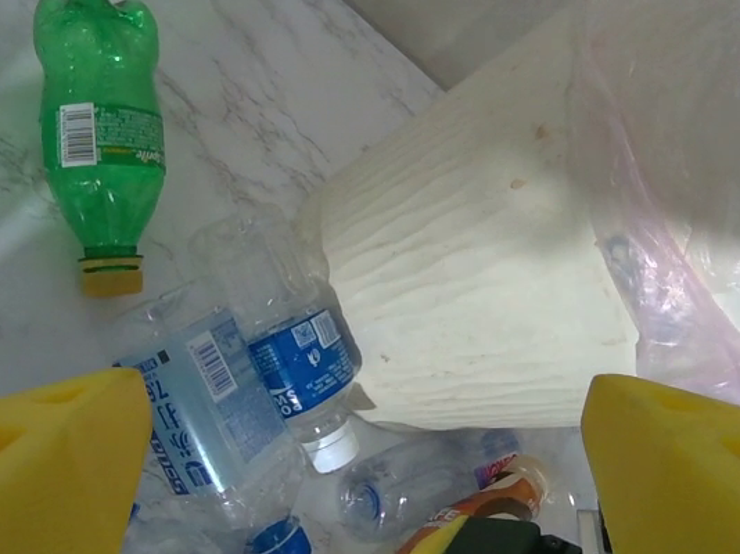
Treating the image as a 2D array with row 0 at the bottom, is the yellow cap at (108, 277) in a lower-numbered row than the green bottle at (96, 46)?
Yes.

Measuring the gap starting at the gripper and ending at the yellow cap at (108, 277), which direction would the ruler point, from the camera's view, left or right?
Left.

To move the yellow cap at (108, 277) to the centre of the picture, should it be slid right or left?
Right.

If this photo were mirrored left to right, would the green bottle at (96, 46) end up on the right half?
Yes.

